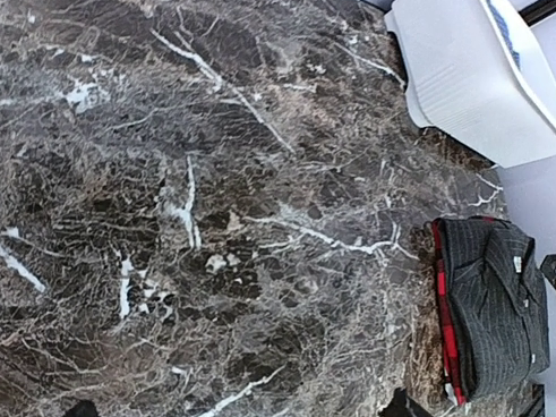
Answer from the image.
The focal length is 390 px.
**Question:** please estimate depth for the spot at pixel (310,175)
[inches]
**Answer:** Around 14.2 inches.

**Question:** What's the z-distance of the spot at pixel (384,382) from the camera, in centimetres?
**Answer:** Around 34.8 centimetres.

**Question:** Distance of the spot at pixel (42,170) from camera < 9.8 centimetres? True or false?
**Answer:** False.

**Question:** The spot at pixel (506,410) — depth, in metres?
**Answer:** Around 0.498 metres.

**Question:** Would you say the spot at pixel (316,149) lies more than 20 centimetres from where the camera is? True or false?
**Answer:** True.

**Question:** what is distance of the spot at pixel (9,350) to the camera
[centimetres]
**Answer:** Around 18.1 centimetres.

